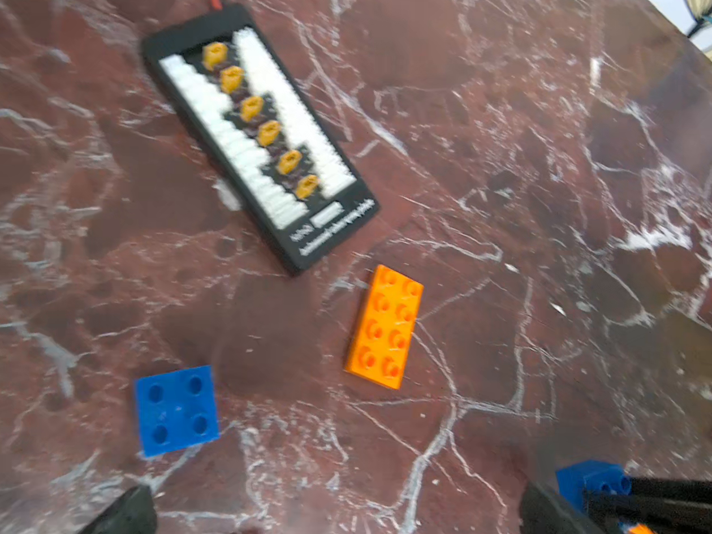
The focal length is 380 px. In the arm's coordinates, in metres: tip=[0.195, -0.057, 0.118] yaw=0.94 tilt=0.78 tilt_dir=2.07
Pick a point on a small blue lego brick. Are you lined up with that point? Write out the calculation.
Small blue lego brick: pixel (177, 408)
Spot straight below the gripper: (251, 438)
Offset right in the image ≈ -0.037 m
Offset up in the image ≈ 0.016 m
Image right, in the arm's axes = (cos(yaw), sin(yaw)) = (cos(0.94), sin(0.94)) = (0.590, 0.808)
Image up, in the arm's axes = (-sin(yaw), cos(yaw)) = (-0.808, 0.590)
Move = offset right * image right + offset up * image up = -0.037 * (0.590, 0.808) + 0.016 * (-0.808, 0.590) = (-0.035, -0.020) m
Goal = tip + move = (0.195, -0.057) + (-0.035, -0.020) = (0.160, -0.077) m
Length of the move = sqrt((-0.035)^2 + (-0.020)^2) = 0.040 m
Lined up (within 0.02 m)? 0.040 >= 0.02, so no
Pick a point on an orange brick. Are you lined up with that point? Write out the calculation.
Orange brick: pixel (392, 304)
Spot straight below the gripper: (251, 438)
Offset right in the image ≈ 0.079 m
Offset up in the image ≈ 0.069 m
Image right, in the arm's axes = (cos(yaw), sin(yaw)) = (cos(0.94), sin(0.94)) = (0.590, 0.808)
Image up, in the arm's axes = (-sin(yaw), cos(yaw)) = (-0.808, 0.590)
Move = offset right * image right + offset up * image up = 0.079 * (0.590, 0.808) + 0.069 * (-0.808, 0.590) = (-0.009, 0.105) m
Goal = tip + move = (0.195, -0.057) + (-0.009, 0.105) = (0.186, 0.048) m
Length of the move = sqrt((-0.009)^2 + 0.105^2) = 0.105 m
Lined up (within 0.02 m)? 0.105 >= 0.02, so no
